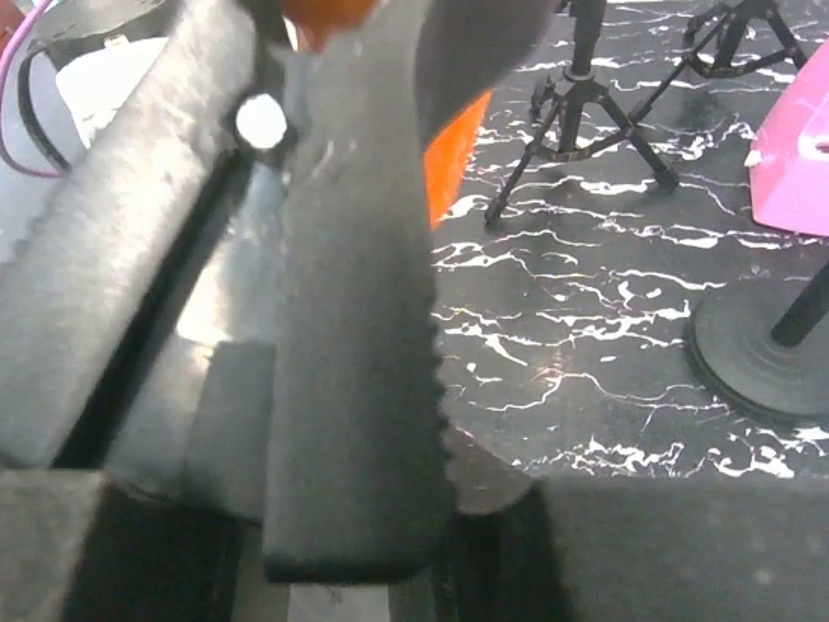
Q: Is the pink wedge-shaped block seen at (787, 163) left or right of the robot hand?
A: right
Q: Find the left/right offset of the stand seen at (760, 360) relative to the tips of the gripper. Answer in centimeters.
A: 27.1 to the right
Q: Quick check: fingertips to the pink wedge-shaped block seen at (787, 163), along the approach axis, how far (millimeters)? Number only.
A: 270
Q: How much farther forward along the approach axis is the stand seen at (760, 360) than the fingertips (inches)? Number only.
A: 5.4
